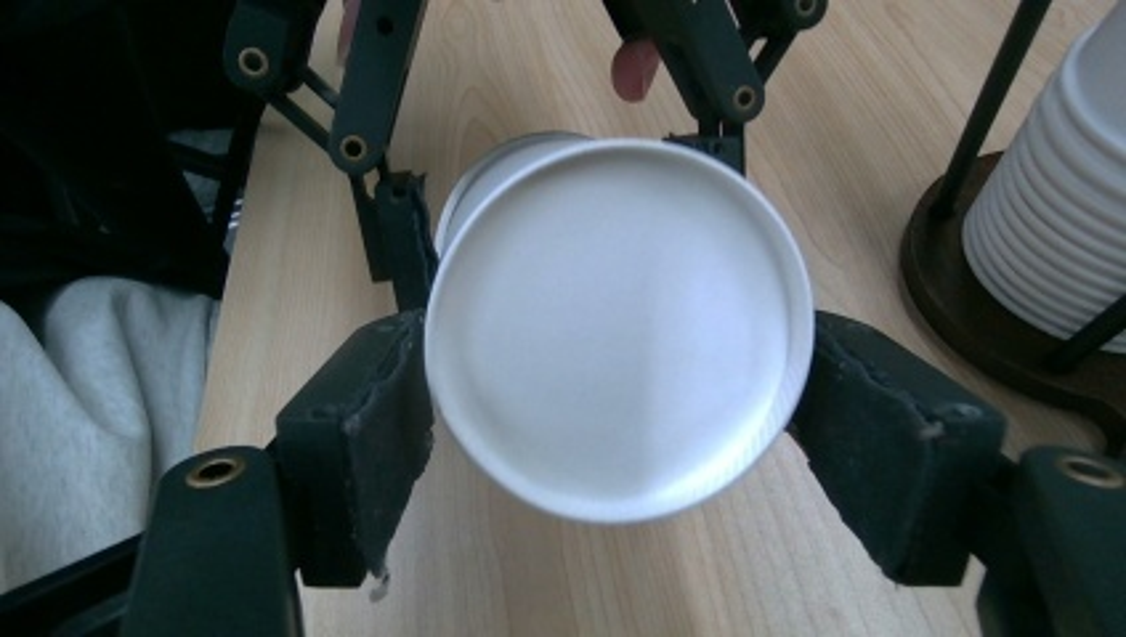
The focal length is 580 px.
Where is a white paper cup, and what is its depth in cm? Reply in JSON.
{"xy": [620, 317], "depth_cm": 8.2}
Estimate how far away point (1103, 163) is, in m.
0.140
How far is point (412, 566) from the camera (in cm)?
18.4
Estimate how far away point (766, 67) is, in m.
0.135
